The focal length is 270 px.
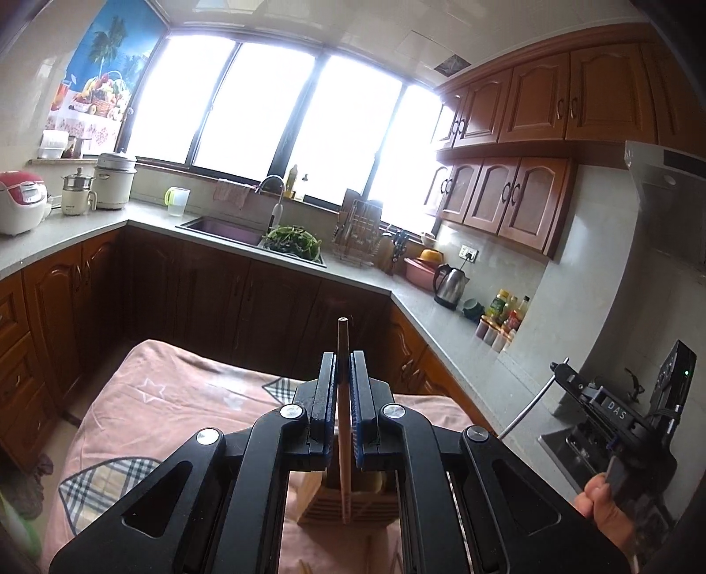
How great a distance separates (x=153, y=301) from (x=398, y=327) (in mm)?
1242

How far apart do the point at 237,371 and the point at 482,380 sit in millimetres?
704

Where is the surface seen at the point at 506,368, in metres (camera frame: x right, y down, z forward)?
(0.644, 0.304, 0.882)

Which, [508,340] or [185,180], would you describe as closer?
[508,340]

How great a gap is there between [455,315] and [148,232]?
5.334ft

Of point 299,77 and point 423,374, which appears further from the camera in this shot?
point 299,77

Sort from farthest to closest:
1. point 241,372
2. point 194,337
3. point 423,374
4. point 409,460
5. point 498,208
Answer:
point 194,337
point 498,208
point 423,374
point 241,372
point 409,460

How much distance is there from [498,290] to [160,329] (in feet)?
6.083

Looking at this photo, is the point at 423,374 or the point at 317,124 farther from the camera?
the point at 317,124

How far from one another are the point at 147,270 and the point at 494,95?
2.031 m

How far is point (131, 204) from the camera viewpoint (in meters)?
1.272

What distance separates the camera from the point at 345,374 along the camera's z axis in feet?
0.376

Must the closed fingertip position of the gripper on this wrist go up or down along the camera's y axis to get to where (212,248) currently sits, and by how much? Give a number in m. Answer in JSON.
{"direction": "up", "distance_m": 0.224}

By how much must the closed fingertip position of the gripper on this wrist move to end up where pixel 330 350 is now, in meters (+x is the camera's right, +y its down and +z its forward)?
(-0.052, 0.293, 1.315)

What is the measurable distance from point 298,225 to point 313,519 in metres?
1.622

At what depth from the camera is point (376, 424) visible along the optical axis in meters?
0.074

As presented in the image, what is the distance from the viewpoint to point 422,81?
1.575m

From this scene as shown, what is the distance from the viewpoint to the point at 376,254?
1726 millimetres

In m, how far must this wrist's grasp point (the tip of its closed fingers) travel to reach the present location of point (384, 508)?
0.283

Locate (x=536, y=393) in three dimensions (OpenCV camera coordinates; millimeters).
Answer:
(687, 361, 720)

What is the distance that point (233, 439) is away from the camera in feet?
0.217

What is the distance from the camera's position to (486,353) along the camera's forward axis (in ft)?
3.237

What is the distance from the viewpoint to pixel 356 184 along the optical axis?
1.890 meters

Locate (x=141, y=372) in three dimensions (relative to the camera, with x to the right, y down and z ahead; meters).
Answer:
(-0.367, 0.153, 0.391)

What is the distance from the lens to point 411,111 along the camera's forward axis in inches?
69.01

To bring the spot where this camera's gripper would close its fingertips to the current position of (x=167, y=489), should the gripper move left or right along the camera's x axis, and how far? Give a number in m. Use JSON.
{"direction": "left", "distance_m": 0.042}

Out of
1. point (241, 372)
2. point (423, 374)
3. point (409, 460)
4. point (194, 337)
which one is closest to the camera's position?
point (409, 460)
